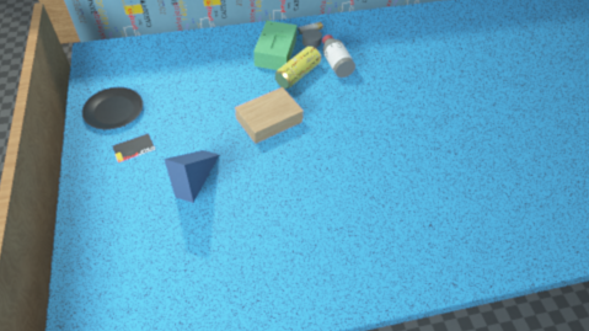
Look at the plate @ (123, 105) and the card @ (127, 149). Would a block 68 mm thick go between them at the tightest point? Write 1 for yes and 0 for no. 0
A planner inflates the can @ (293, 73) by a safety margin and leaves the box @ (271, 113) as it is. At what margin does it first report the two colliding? 28 mm.
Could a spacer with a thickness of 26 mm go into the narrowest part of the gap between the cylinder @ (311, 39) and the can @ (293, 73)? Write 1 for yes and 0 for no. 1
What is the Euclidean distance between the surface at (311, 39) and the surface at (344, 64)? 148 mm.
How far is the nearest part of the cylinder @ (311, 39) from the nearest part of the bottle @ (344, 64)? 11 mm.
